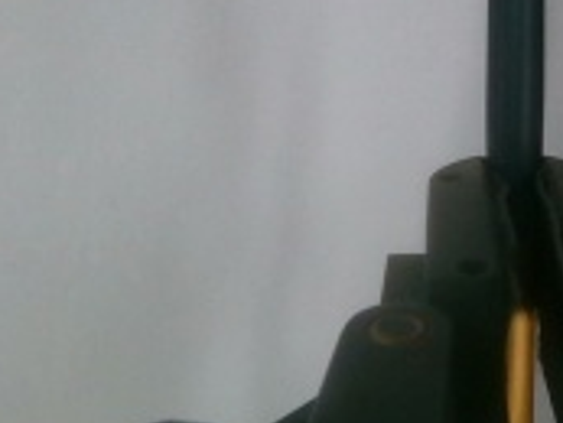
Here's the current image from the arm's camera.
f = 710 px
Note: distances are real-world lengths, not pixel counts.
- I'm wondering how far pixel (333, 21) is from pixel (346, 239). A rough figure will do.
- My estimate is 5 cm.
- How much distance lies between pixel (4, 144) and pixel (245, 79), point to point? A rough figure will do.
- Roughly 6 cm.
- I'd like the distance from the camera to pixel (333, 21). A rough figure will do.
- The camera is 17 cm from pixel (333, 21).
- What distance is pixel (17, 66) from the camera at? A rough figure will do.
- Roughly 18 cm.
